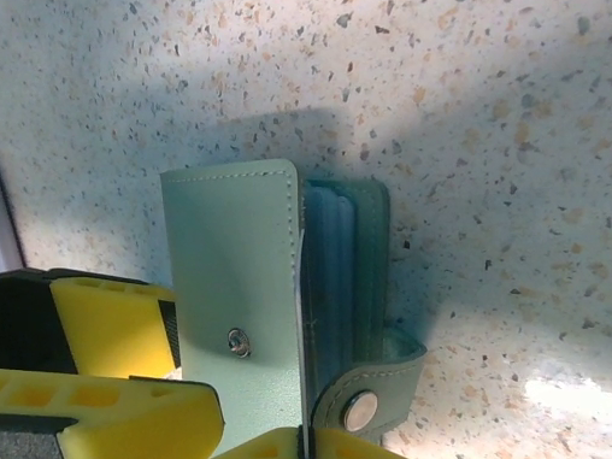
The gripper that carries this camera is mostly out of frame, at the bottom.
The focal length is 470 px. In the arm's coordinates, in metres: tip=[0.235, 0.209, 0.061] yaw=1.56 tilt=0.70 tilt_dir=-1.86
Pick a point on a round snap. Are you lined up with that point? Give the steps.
Round snap: at (363, 410)
Where the gripper would land if lowered straight down: (392, 388)
Error right in the image: about -0.004 m
Error up in the image: about -0.004 m
Image right, in the arm's axes = (cos(yaw), sin(yaw)) = (cos(1.56), sin(1.56)) = (0.011, 1.000)
Image up, in the arm's axes = (-sin(yaw), cos(yaw)) = (-1.000, 0.011)
Move = error right * image right + error up * image up = -0.004 * (0.011, 1.000) + (-0.004) * (-1.000, 0.011) = (0.004, -0.004) m
Target = tip + move = (0.235, 0.209) + (0.004, -0.004) = (0.239, 0.205) m
Distance to move = sqrt(0.004^2 + (-0.004)^2) = 0.006 m
Lined up (within 0.02 m)? 0.006 < 0.02, so yes
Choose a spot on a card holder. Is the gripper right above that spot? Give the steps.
Card holder: at (235, 263)
Where the gripper would land if lowered straight down: (392, 388)
Error right in the image: about -0.046 m
Error up in the image: about 0.027 m
Image right, in the arm's axes = (cos(yaw), sin(yaw)) = (cos(1.56), sin(1.56)) = (0.011, 1.000)
Image up, in the arm's axes = (-sin(yaw), cos(yaw)) = (-1.000, 0.011)
Move = error right * image right + error up * image up = -0.046 * (0.011, 1.000) + 0.027 * (-1.000, 0.011) = (-0.028, -0.046) m
Target = tip + move = (0.235, 0.209) + (-0.028, -0.046) = (0.207, 0.163) m
Distance to move = sqrt((-0.028)^2 + (-0.046)^2) = 0.054 m
Lined up (within 0.02 m)? 0.054 >= 0.02, so no
